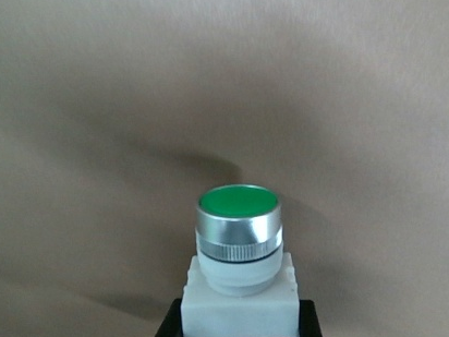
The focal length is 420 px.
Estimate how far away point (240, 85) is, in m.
0.137
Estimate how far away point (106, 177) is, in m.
0.142
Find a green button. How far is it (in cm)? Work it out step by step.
Position in the image: (233, 200)
Edges: (199, 201), (277, 201)
Apparent size = 277 - 199 = 78 px
True size ≈ 2.4 cm
Distance = focal length * true size / apparent size = 420 * 2.4 / 78 = 12.9 cm
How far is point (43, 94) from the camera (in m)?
0.131
